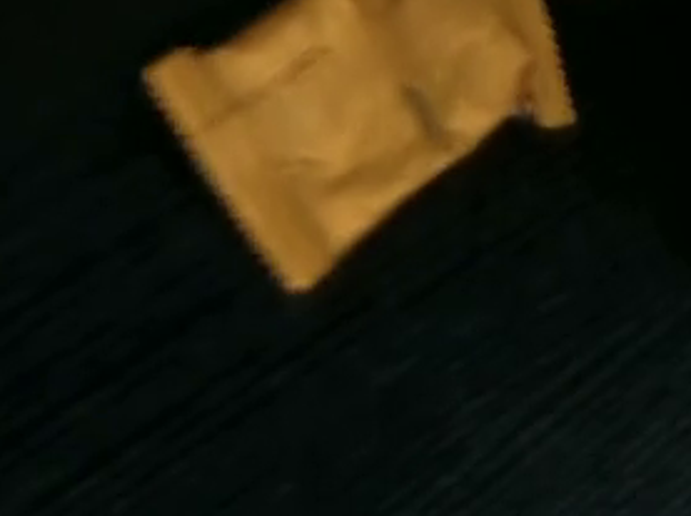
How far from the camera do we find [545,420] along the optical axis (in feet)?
1.064

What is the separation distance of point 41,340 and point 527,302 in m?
0.105

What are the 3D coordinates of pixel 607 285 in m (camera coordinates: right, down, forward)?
(0.056, 0.006, 0.334)

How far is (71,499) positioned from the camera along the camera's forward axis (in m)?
0.292

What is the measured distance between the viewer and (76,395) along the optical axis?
0.972ft

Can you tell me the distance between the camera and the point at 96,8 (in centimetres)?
31.4

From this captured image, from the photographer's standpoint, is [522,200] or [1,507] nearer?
[1,507]

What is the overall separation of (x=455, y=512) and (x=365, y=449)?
2.3 cm

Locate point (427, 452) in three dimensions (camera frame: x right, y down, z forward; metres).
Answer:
(0.017, 0.041, 0.315)

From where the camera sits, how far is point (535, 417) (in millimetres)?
324

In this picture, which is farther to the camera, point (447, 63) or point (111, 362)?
point (447, 63)

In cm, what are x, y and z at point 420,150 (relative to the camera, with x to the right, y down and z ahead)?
(1.6, -2.3, 32.9)

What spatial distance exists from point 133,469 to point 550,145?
0.381ft

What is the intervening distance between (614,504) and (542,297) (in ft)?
0.151

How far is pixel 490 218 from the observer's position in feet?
1.079

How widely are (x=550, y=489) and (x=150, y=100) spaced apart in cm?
11.7

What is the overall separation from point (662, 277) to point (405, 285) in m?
0.059

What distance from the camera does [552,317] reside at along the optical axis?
32.9 centimetres

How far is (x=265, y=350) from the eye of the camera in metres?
0.309

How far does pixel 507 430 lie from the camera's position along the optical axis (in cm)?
32.1
